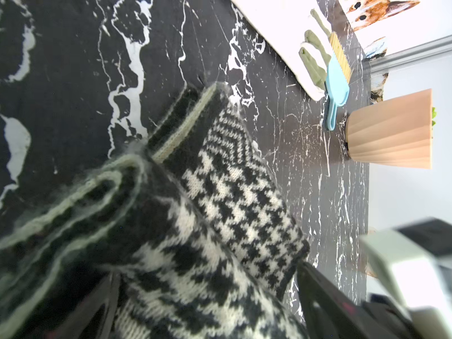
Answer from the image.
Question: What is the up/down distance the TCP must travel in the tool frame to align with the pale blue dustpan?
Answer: Aligning the fingers with the pale blue dustpan, as seen in the wrist camera, takes a vertical move of 0.059 meters up.

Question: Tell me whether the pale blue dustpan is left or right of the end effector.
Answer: To center on the pale blue dustpan, the arm must translate right.

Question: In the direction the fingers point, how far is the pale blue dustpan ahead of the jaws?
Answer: The approach depth from the fingertips to the pale blue dustpan is about 0.308 meters.

